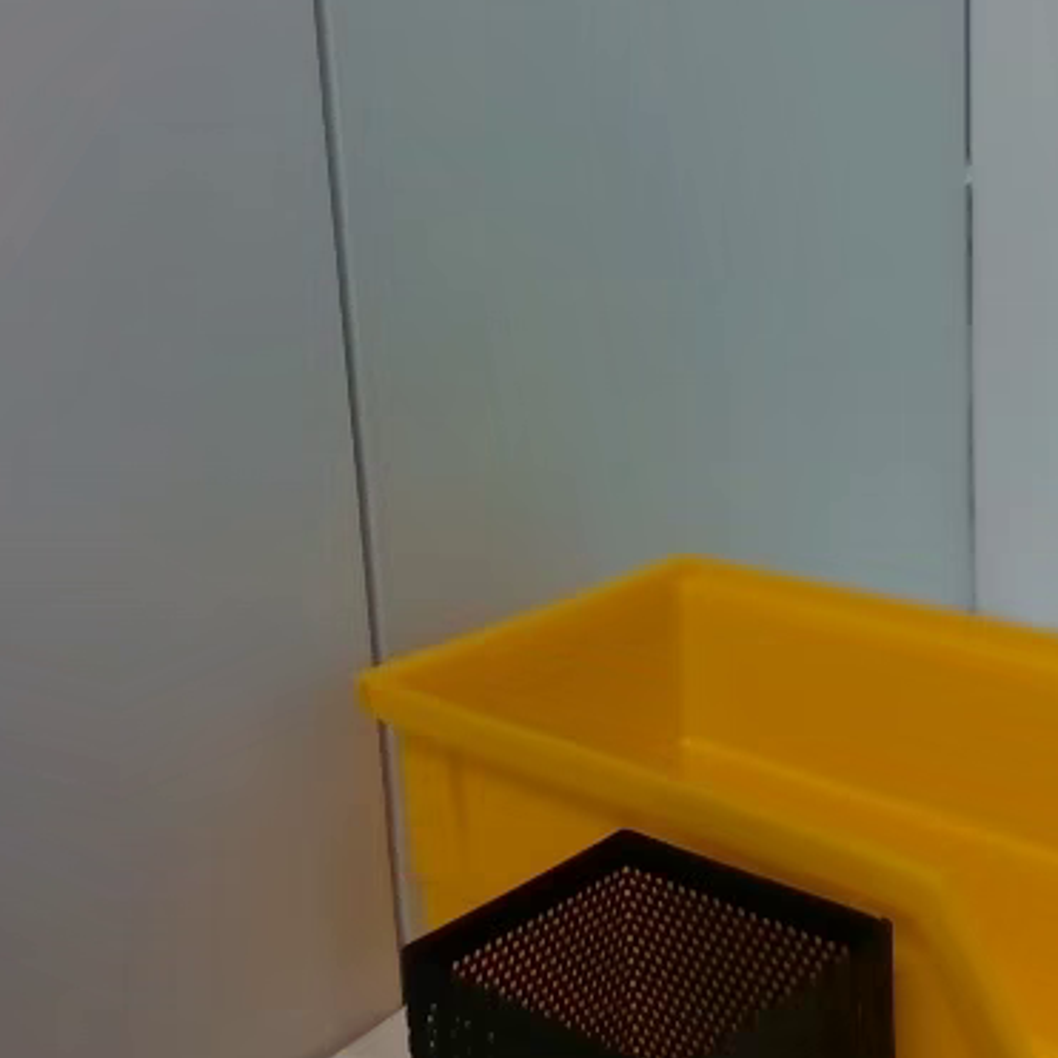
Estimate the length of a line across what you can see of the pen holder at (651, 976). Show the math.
True span ≈ 9.9 cm
Edges: (403, 965), (891, 965)
Span in pixels = 891 − 403 = 488 px
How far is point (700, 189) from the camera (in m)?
0.622
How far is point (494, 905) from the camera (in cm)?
37.1
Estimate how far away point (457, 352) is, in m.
0.531
